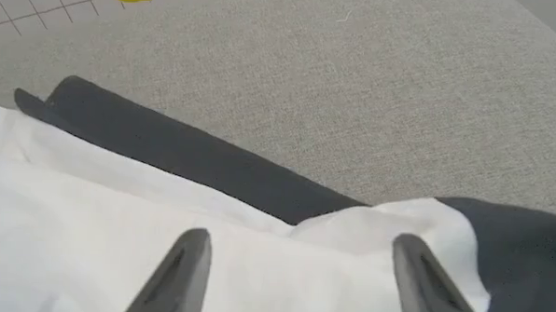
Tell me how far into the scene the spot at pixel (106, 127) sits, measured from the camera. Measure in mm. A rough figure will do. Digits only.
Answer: 236
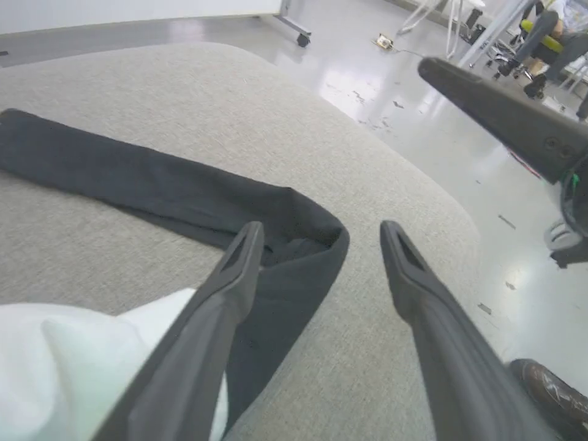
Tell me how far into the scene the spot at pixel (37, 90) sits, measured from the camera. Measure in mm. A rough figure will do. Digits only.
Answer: 256
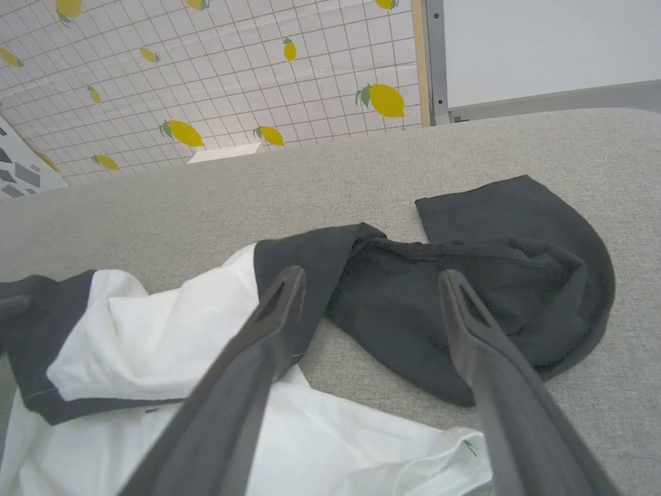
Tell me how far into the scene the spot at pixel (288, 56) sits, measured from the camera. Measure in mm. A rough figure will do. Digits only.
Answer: 767
